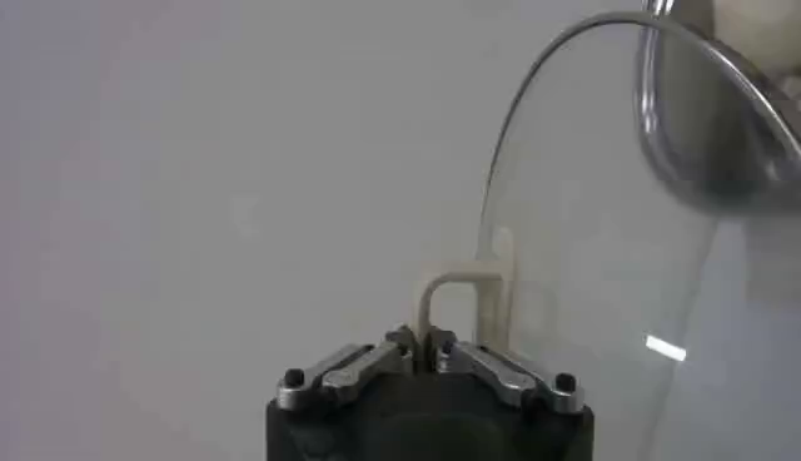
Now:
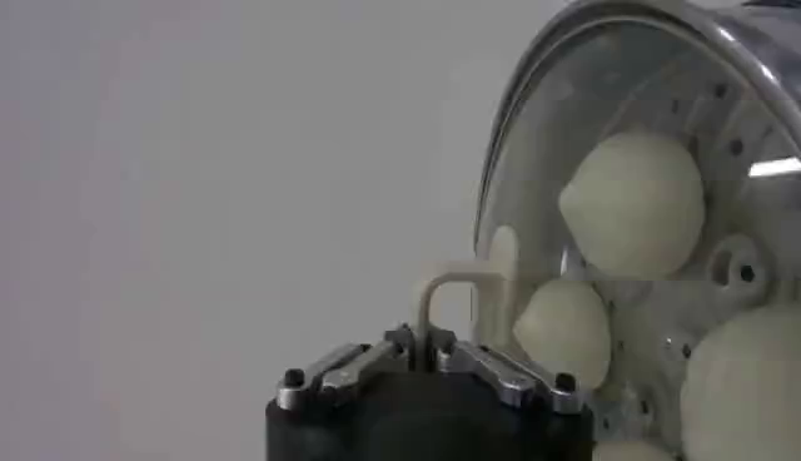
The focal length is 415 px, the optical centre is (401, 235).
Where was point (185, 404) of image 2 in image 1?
[280, 181]
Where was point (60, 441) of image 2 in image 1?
[164, 197]
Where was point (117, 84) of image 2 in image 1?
out of view
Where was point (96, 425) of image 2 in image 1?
[197, 188]
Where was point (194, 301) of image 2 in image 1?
[304, 77]
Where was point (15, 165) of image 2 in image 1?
out of view
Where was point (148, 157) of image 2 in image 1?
out of view
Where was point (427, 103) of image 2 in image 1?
out of view
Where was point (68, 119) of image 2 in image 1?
out of view
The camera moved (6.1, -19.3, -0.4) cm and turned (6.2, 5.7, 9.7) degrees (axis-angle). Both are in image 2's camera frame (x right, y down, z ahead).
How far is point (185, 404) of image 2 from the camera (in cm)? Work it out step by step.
Same point in image 1: (280, 181)
Lens distortion: small
Without the rotation = (280, 181) rotated by (-6.2, -5.7, -9.7) degrees = (231, 250)
Parallax in y = 250 - 404 = -154 px
Pixels from centre = 250 - 235 = 15 px
Depth = (focal length · move down - pixels from centre · move ahead) / parallax = (415 · (-19.3) - 15 · (-0.4)) / (-154) = (-8009.5 - (-6)) / (-154) = -8003.5 / (-154) = 52.0 cm
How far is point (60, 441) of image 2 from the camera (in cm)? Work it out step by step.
Same point in image 1: (164, 197)
Lens distortion: small
Without the rotation = (164, 197) rotated by (-6.2, -5.7, -9.7) degrees = (106, 288)
Parallax in y = 288 - 441 = -153 px
Pixels from centre = 288 - 235 = 53 px
Depth = (focal length · move down - pixels from centre · move ahead) / parallax = (415 · (-19.3) - 53 · (-0.4)) / (-153) = (-8009.5 - (-21.2)) / (-153) = -7988.3 / (-153) = 52.2 cm
